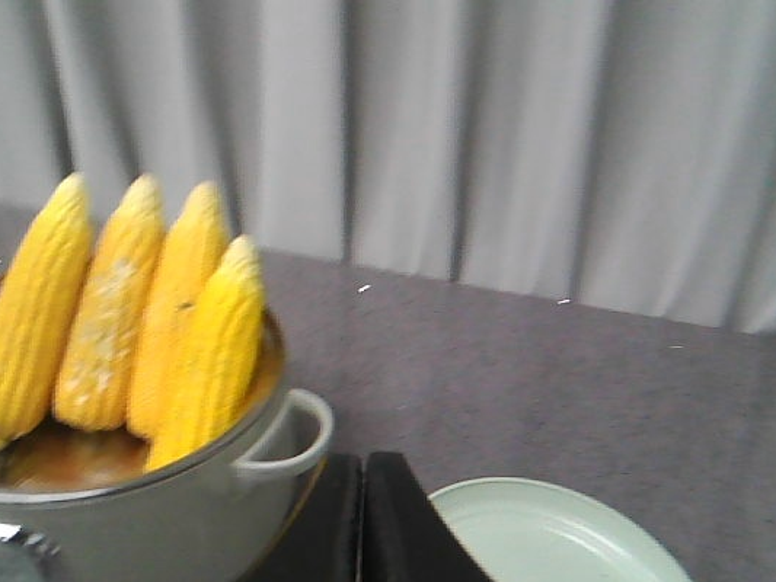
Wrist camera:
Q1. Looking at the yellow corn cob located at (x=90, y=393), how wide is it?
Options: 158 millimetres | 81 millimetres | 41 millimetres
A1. 41 millimetres

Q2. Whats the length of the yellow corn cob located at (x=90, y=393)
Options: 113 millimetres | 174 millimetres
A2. 174 millimetres

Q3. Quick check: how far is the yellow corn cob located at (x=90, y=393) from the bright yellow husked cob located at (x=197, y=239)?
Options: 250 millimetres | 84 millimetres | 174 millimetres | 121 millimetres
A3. 121 millimetres

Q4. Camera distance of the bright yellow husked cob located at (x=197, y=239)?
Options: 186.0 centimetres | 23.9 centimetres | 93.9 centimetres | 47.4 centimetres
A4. 47.4 centimetres

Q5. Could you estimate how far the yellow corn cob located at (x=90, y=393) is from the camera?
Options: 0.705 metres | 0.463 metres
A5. 0.463 metres

